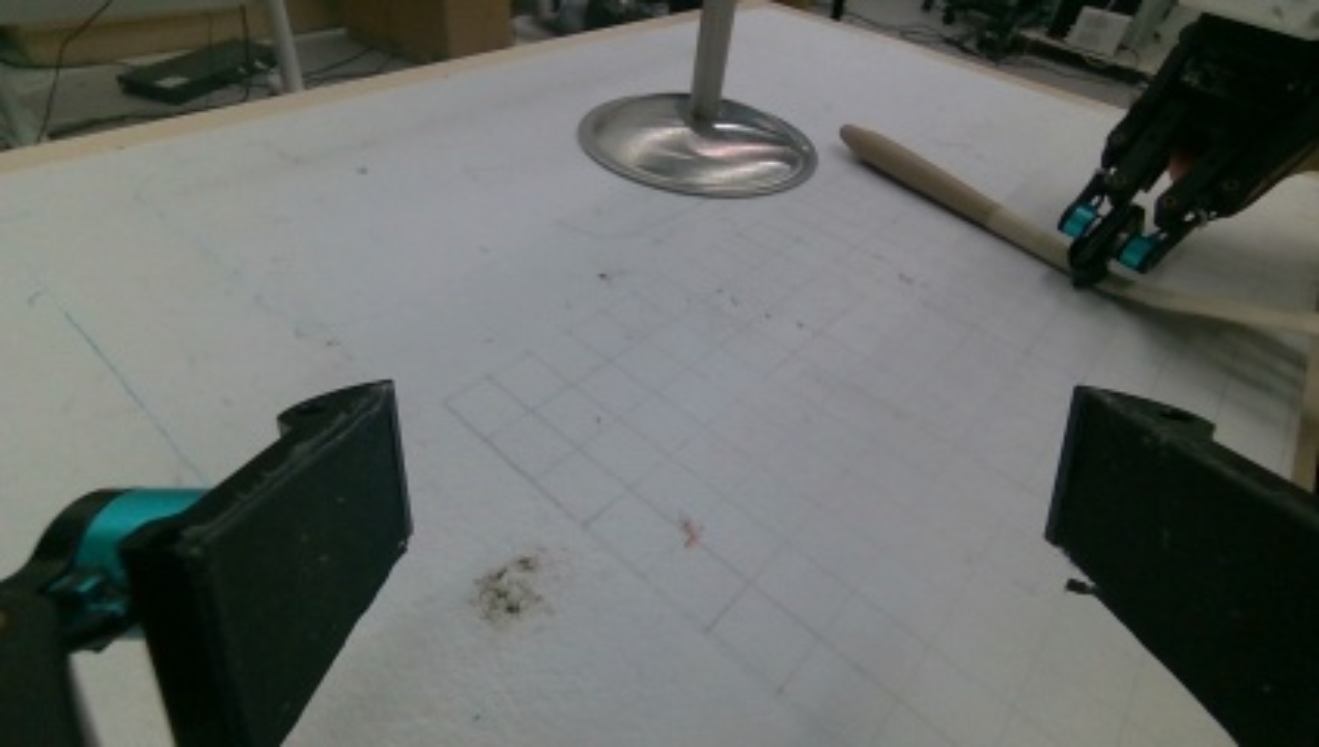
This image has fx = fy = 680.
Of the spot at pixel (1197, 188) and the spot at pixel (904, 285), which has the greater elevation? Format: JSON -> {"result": "spot at pixel (1197, 188)"}
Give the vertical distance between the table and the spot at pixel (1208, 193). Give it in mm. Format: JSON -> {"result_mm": 57}
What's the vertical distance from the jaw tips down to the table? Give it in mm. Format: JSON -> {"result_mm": 93}
